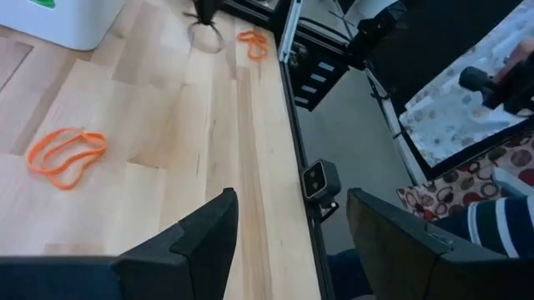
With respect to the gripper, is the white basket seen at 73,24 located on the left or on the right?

Left, as far as I can tell.

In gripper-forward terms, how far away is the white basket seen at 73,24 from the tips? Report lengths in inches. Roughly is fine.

Still 10 inches.

